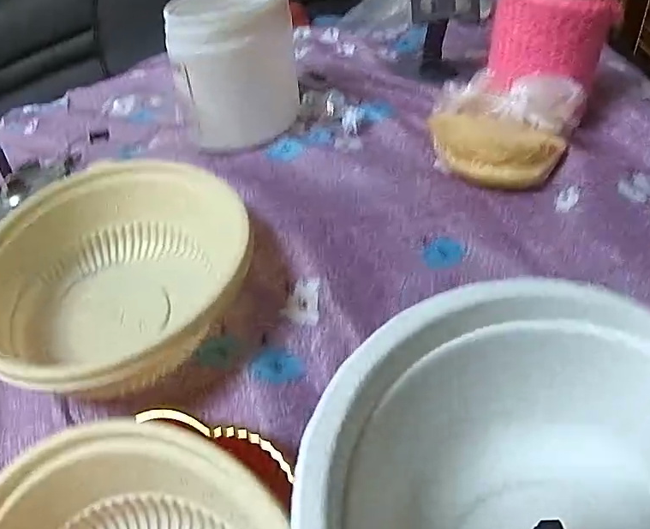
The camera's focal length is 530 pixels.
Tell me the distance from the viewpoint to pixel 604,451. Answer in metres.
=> 0.140 metres
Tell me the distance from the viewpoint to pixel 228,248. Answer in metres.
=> 0.229 metres
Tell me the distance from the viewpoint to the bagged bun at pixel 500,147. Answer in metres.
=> 0.296 metres
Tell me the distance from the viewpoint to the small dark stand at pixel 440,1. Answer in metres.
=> 0.383 metres
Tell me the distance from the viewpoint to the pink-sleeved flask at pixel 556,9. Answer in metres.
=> 0.283 metres
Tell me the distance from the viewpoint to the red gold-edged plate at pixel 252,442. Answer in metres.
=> 0.184 metres
